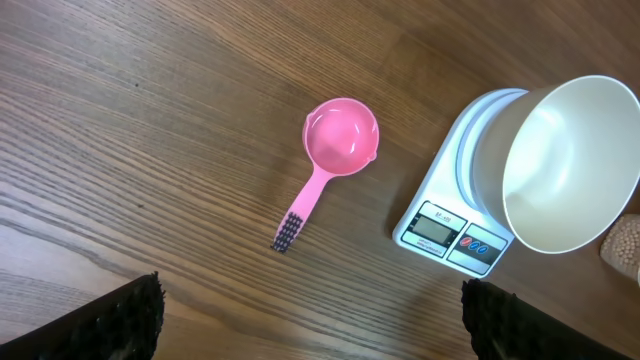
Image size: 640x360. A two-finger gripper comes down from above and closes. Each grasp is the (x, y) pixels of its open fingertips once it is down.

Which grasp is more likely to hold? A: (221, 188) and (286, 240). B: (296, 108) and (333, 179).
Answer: B

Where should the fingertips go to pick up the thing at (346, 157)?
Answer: [[289, 118], [347, 177]]

